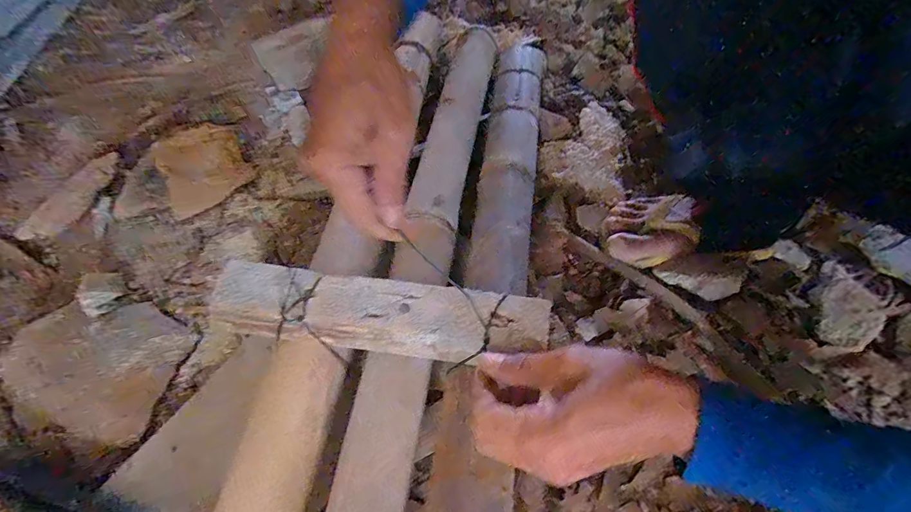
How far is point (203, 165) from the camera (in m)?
0.57
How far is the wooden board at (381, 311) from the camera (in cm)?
32.3
